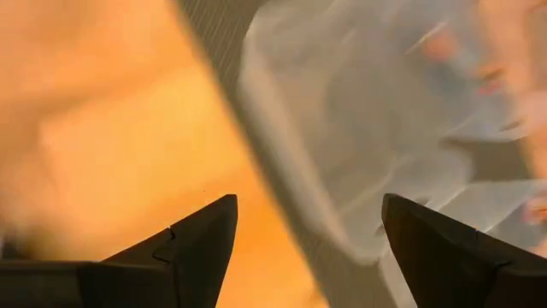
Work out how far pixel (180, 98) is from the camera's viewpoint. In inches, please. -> 9.5
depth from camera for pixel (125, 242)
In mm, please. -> 231
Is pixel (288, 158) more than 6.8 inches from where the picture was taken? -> Yes
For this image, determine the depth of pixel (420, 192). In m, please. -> 0.326
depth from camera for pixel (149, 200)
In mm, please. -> 236
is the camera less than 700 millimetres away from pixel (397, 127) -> Yes
